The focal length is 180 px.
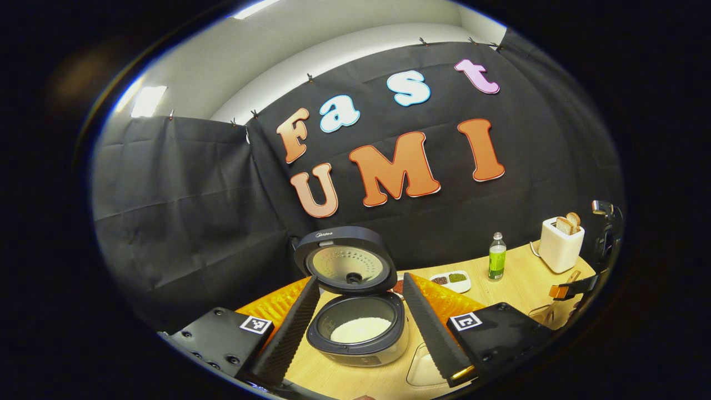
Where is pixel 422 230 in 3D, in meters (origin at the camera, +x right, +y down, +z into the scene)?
(0.295, 0.135, 0.743)

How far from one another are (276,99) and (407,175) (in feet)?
3.711

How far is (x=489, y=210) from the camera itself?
60.6cm

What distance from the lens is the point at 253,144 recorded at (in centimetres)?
110.5

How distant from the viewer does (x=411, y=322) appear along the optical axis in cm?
38.5

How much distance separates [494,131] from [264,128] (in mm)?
1392

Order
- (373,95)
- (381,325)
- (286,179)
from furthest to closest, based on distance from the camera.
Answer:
(286,179) → (373,95) → (381,325)

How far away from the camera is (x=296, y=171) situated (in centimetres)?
100.7

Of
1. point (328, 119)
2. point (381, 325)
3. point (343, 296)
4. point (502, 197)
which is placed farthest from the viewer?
point (328, 119)

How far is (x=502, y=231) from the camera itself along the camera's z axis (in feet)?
1.906

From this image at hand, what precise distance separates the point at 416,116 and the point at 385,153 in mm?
234

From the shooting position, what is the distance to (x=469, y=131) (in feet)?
1.864

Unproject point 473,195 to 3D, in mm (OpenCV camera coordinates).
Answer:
(489, -36, 623)

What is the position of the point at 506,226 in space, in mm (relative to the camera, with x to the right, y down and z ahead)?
(664, 118, 569)

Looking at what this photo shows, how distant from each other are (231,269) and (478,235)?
47.45 inches

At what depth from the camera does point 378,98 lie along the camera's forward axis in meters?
0.713

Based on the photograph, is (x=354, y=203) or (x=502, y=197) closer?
(x=502, y=197)

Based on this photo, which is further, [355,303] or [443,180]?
[443,180]

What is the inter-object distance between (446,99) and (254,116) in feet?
4.354

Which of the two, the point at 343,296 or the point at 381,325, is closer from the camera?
the point at 381,325

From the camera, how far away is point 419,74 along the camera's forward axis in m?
0.587

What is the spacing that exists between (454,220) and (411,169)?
0.312m

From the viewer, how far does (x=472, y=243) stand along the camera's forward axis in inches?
25.94
